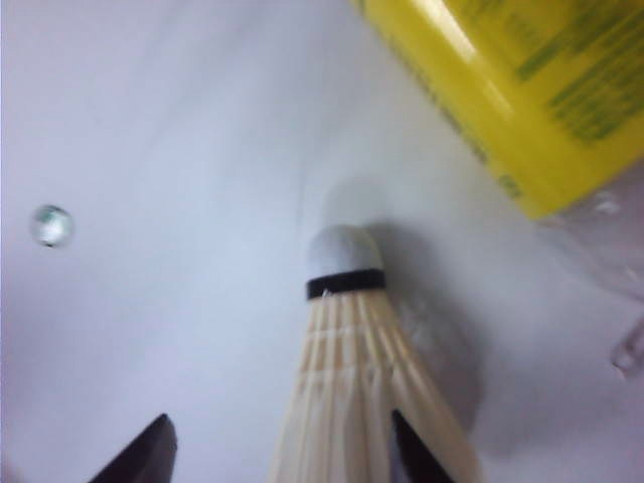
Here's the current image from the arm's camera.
Roughly how much farther back than pixel <580, 257> is pixel <294, 85>?
1. 0.050 meters 2. 0.025 meters
Answer: 2
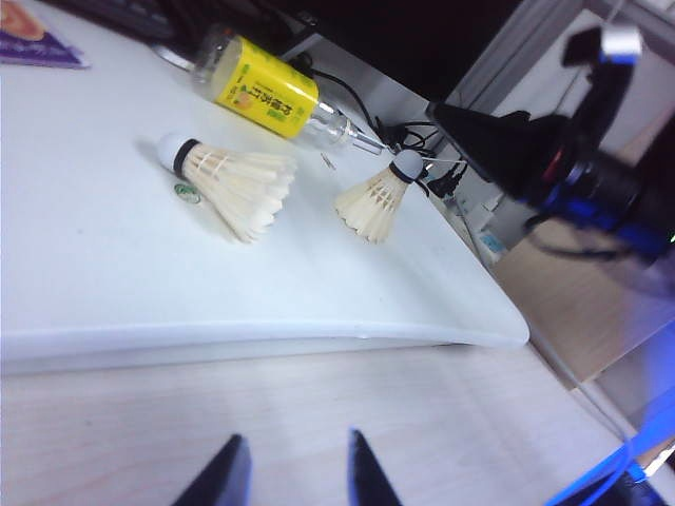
Roughly how much farther back than pixel <618, 193> is pixel <642, 348>?
1. 0.241 meters 2. 0.378 meters
Answer: 2
